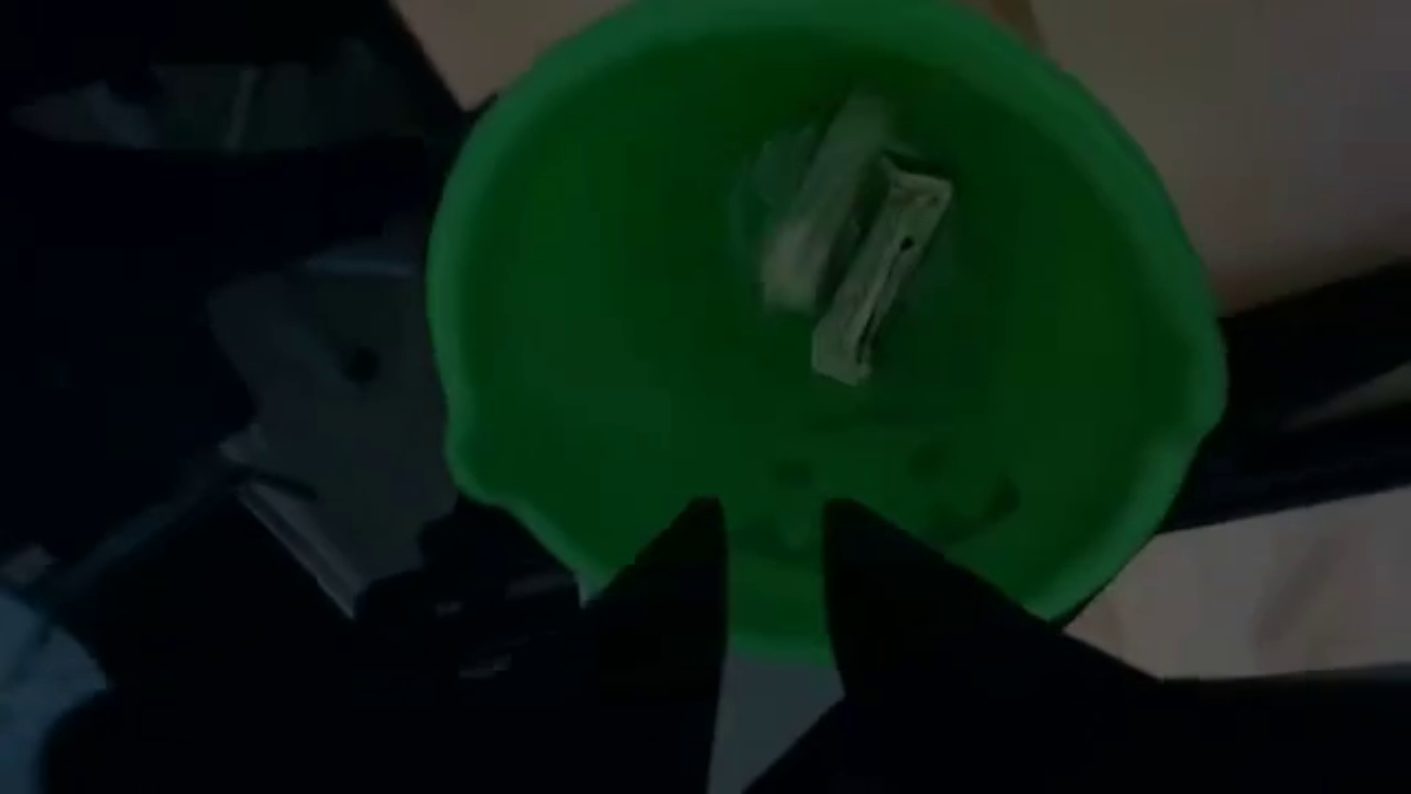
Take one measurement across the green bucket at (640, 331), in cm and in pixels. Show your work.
Actual size ≈ 15.8 cm
Edge pixels: (433, 330), (1220, 330)
Size in the image = 1220 − 433 = 787 px
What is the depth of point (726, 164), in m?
0.252
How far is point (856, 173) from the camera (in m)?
0.247
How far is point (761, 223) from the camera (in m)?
0.267
